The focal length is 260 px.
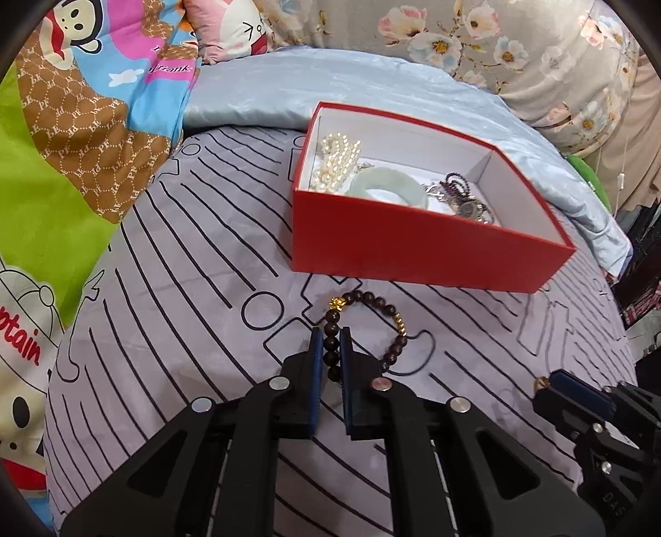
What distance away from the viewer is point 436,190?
0.261 metres

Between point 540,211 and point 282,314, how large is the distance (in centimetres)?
25.1

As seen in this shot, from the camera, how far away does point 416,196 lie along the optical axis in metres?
0.225

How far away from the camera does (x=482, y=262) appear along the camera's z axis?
155 millimetres

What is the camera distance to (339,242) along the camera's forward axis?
146 millimetres

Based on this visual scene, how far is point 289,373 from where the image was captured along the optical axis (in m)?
0.088

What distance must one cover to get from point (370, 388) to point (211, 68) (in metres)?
0.755

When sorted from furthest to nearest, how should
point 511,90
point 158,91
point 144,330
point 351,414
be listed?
point 511,90 → point 158,91 → point 144,330 → point 351,414

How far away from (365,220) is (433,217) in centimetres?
3.7

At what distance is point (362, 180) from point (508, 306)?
17.4 centimetres

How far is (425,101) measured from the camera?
0.427 meters

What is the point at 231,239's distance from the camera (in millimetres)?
177

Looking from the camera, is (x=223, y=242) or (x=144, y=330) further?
(x=223, y=242)

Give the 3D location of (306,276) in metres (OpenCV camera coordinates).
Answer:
(-0.016, 0.005, 0.169)

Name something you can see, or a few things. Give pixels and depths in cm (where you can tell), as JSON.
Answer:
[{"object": "dark bead bracelet", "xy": [363, 330]}, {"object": "pale blue quilt", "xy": [256, 94], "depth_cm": 30.6}, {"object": "cartoon blanket", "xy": [61, 165]}, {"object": "pale green bangle", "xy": [384, 188]}, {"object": "red box", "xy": [413, 248], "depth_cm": 14.7}, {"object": "floral cover", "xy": [516, 44]}]

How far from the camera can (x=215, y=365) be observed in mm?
123

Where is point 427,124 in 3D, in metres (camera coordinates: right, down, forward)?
(0.111, -0.165, 0.244)

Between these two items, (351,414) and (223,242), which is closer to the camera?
(351,414)
